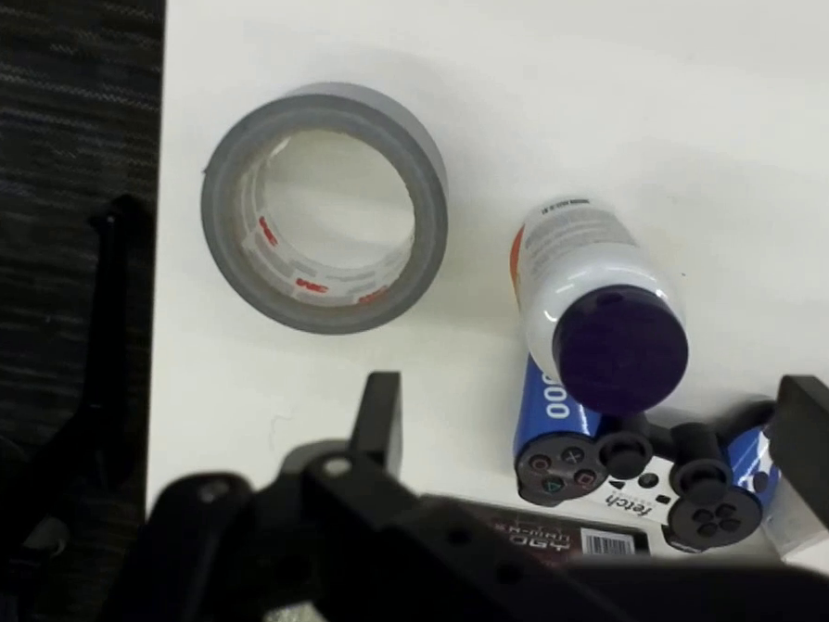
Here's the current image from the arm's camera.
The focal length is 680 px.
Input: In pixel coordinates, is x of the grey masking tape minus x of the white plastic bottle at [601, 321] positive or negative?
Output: Negative
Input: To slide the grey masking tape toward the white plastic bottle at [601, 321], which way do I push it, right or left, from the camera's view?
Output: Right
